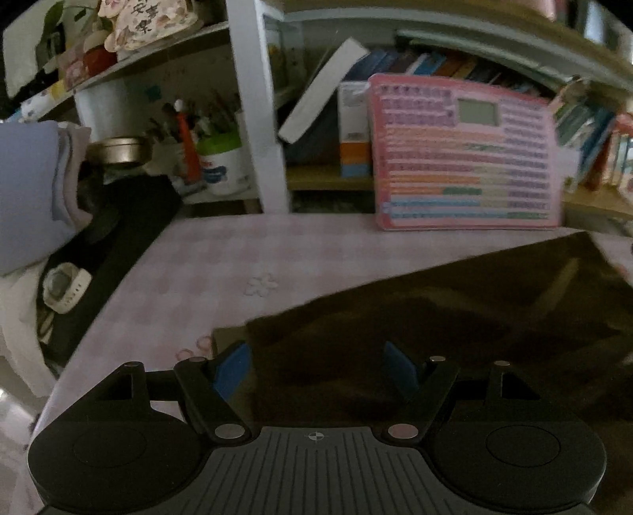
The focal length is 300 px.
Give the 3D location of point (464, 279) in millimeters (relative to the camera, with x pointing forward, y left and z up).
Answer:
(279, -151, -7)

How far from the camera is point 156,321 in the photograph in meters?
0.287

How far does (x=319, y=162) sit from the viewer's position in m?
0.456

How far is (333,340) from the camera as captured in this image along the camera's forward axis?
223 millimetres

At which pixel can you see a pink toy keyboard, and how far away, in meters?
[463,154], 0.342 meters

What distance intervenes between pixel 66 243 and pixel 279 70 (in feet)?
1.580

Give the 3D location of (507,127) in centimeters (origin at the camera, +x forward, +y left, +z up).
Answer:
(32.5, -27.6, 21.0)

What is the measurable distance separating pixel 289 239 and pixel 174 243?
17.9cm

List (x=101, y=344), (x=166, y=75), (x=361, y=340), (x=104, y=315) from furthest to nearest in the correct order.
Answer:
(x=166, y=75) → (x=104, y=315) → (x=101, y=344) → (x=361, y=340)

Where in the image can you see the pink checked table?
[237, 258]

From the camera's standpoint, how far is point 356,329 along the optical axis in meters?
0.229

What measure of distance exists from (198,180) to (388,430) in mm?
479

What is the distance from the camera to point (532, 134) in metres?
0.323

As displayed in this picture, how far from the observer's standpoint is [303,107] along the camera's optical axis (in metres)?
0.327

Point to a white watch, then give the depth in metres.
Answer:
[63,285], 0.292 metres

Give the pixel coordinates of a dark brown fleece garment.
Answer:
(454, 317)

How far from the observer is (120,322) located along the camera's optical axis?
28.8cm

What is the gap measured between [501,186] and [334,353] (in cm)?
33.5

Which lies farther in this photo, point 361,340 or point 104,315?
point 104,315

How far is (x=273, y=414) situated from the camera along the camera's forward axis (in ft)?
0.597

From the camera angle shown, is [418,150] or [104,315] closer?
[104,315]
